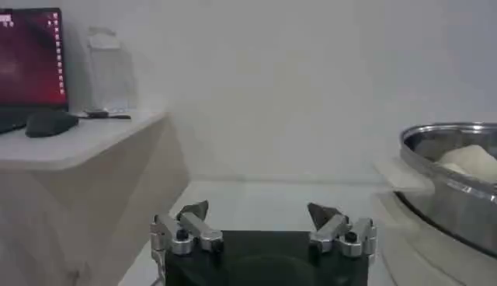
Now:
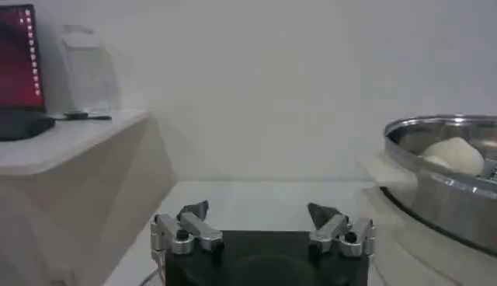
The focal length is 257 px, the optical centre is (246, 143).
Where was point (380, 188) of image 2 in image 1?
[395, 193]
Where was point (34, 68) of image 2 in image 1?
[59, 67]
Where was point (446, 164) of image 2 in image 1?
[464, 171]
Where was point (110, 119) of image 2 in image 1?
[130, 118]
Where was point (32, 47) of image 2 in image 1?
[58, 48]
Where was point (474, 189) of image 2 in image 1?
[492, 197]
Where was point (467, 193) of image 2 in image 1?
[485, 201]
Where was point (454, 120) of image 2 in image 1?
[472, 128]
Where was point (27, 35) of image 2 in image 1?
[54, 36]
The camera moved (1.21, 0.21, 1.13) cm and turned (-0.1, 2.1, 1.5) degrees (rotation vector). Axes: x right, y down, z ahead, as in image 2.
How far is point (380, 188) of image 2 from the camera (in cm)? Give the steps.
Match in image 1: (395, 193)
Lens distortion: small
Corrected for the turn = (395, 193) rotated by (0.1, -2.1, -1.5) degrees = (384, 188)
Parallax in x = 384 − 380 = 4 px, too small to triangulate
Depth ≈ 36.9 cm
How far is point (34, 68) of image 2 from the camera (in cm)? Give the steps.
Match in image 1: (59, 67)
Lens distortion: small
Corrected for the turn = (59, 67) rotated by (0.1, -2.1, -1.5) degrees = (42, 70)
Parallax in x = 42 − 34 = 8 px, too small to triangulate
Depth ≈ 62.4 cm
